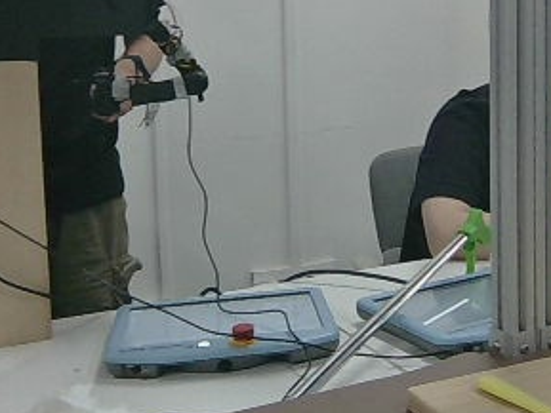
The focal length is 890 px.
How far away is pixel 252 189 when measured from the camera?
2.82 metres

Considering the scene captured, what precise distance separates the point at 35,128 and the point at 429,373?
27.91 inches

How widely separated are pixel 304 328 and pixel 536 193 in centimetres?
47.0

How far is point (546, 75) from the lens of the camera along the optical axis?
2.586 feet

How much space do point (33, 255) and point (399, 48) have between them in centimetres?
190.7

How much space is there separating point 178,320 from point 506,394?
63.6 cm

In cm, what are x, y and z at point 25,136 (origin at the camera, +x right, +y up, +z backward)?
(-34.8, 10.0, -125.8)

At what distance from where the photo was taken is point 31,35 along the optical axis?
1.23 m

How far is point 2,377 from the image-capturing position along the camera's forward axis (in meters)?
1.17

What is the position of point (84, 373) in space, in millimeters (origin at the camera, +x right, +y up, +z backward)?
(-240, -211, -1167)

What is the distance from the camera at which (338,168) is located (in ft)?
9.56

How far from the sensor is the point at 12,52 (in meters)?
1.23

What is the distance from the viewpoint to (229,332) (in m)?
1.19

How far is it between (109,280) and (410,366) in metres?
0.78

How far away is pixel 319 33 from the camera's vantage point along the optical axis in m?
2.81

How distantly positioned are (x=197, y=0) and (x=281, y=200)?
68.8cm

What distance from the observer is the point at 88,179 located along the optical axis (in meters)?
1.67

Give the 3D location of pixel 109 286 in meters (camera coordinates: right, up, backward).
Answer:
(-0.311, -0.148, -1.714)
